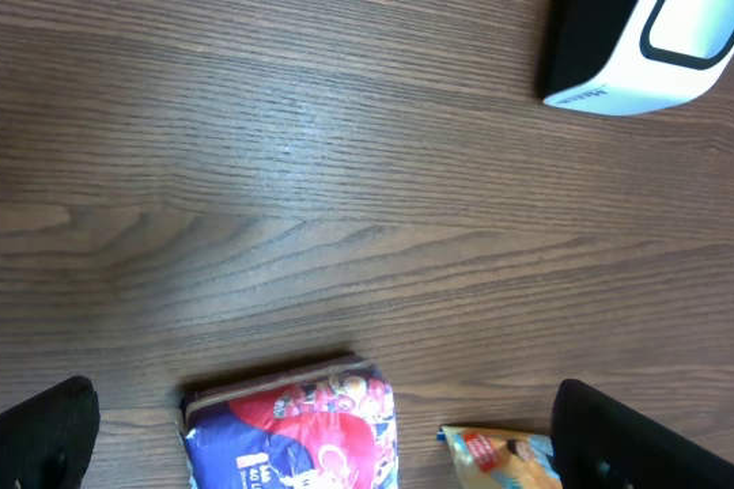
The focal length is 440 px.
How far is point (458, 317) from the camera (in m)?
0.330
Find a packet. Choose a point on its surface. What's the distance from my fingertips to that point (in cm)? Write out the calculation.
Where the fingertips would meet: pixel (313, 401), depth ≈ 9.5 cm
Packet: pixel (287, 429), depth ≈ 24.1 cm
Forward = object depth − fingertip depth = 24.1 − 9.5 = 14.6 cm
Right of the fingertips ≈ -1.6 cm
Down from the fingertips ≈ 6.7 cm
Total distance = √(forward² + right² + down²) = √(14.6² + (-1.6)² + 6.7²) = 16.1 cm
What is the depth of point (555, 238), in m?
0.341
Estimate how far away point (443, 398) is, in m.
0.342
